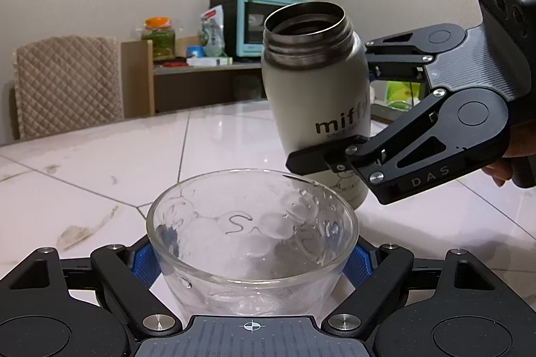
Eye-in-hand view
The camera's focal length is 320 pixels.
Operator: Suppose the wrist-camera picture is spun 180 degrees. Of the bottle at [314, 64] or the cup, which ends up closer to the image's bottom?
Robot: the bottle
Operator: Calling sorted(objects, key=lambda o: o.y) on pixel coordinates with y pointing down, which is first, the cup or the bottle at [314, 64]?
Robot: the bottle
